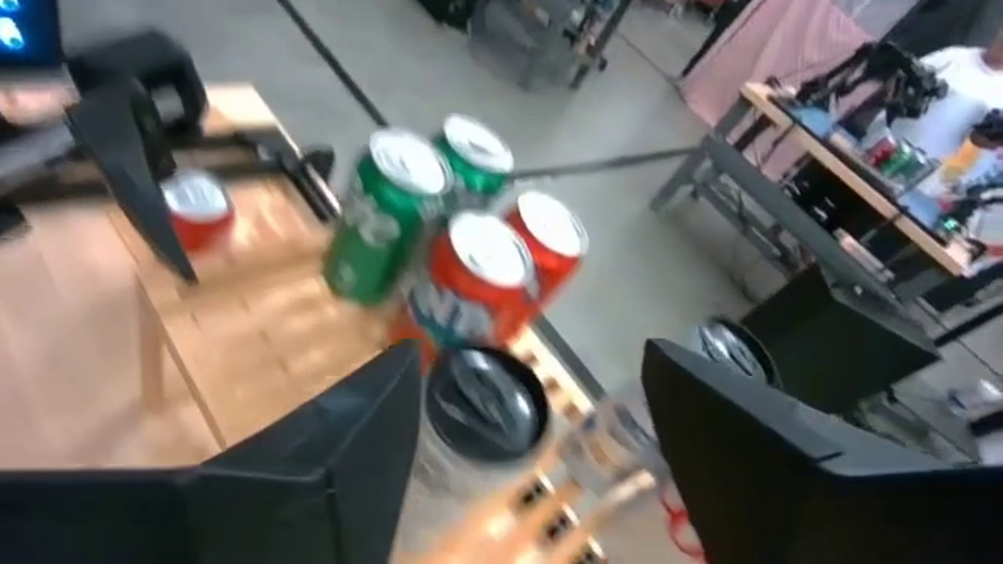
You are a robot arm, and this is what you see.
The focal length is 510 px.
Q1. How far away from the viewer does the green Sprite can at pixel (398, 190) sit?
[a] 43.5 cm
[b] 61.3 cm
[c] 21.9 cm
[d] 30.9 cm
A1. [d]

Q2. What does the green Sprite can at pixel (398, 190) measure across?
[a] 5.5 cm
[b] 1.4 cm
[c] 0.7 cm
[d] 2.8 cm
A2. [a]

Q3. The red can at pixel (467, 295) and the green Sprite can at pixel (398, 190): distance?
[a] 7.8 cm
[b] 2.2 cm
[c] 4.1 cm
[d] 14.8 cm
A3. [a]

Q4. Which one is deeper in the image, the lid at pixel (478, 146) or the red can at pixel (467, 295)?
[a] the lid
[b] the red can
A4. [a]

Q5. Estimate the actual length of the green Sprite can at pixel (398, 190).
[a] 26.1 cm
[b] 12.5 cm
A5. [b]

